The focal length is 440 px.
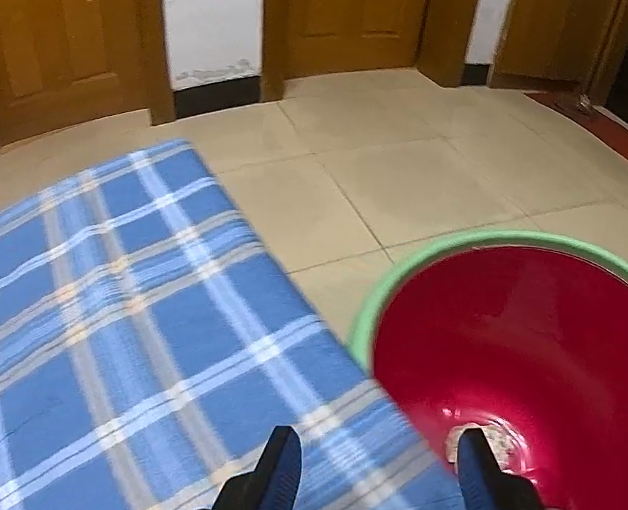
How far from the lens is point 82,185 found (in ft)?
1.053

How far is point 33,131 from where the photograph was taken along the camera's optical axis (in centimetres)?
160.8

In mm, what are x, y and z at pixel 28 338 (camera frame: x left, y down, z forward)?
(169, 39, 212)

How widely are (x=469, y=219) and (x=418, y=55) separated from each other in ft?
4.303

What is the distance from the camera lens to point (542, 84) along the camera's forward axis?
6.880ft

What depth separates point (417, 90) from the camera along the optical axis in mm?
1882

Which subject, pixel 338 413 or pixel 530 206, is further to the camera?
pixel 530 206

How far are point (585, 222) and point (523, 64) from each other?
1.210 m

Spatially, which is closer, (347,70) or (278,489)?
(278,489)

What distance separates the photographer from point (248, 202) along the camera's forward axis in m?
1.222

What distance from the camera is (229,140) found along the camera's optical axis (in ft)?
4.868

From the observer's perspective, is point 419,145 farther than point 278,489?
Yes

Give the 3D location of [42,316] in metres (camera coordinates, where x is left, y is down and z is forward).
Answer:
(0.163, 0.029, 0.223)

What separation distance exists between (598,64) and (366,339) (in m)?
2.625

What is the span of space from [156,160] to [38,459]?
0.810 ft

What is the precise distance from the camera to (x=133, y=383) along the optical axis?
19.1 centimetres

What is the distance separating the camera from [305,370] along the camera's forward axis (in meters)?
0.197

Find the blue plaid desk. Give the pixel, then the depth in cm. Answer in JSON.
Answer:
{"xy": [106, 319], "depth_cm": 22.1}
